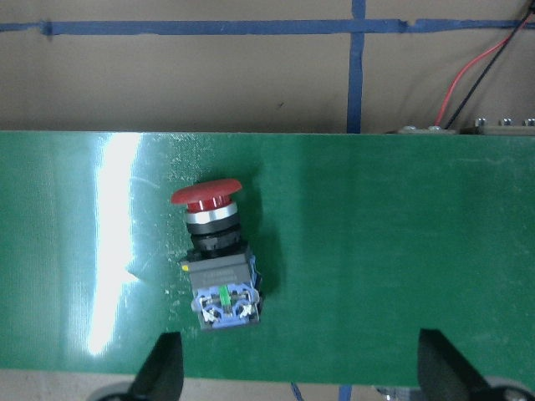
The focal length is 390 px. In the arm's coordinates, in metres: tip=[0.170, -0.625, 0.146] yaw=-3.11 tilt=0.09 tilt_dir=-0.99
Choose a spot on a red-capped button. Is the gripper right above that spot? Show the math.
Red-capped button: pixel (211, 195)
Going straight down, the gripper lands at: (295, 291)
Gap right in the image ≈ -0.045 m
Gap up in the image ≈ 0.059 m
Image right, in the arm's axes = (cos(yaw), sin(yaw)) = (cos(-3.11), sin(-3.11)) = (-1.000, -0.032)
Image up, in the arm's axes = (-sin(yaw), cos(yaw)) = (0.032, -1.000)
Move = gap right × image right + gap up × image up = -0.045 × (-1.000, -0.032) + 0.059 × (0.032, -1.000) = (0.047, -0.058) m
New position = tip + move = (0.170, -0.625) + (0.047, -0.058) = (0.217, -0.683) m
Distance to move = √(0.047² + (-0.058)²) = 0.075 m
Lined up (within 0.02 m)? 0.075 ≥ 0.02, so no
